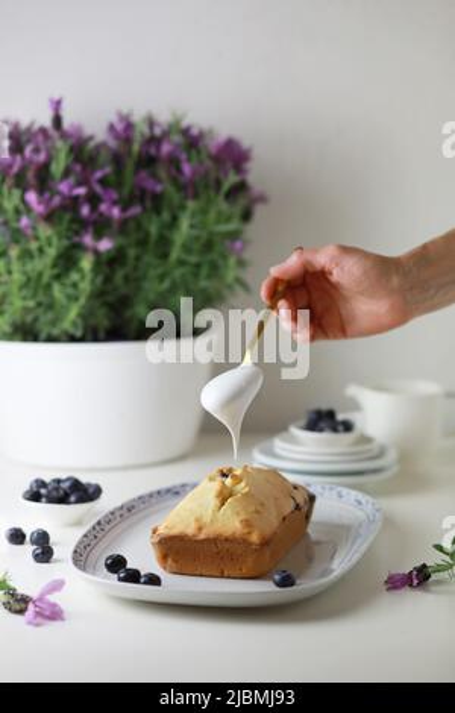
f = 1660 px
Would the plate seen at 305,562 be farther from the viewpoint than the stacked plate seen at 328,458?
Nope

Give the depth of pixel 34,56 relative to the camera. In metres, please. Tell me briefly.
2.11 m or so.

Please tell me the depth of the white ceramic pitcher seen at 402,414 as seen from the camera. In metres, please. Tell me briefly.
2.00 m, roughly.

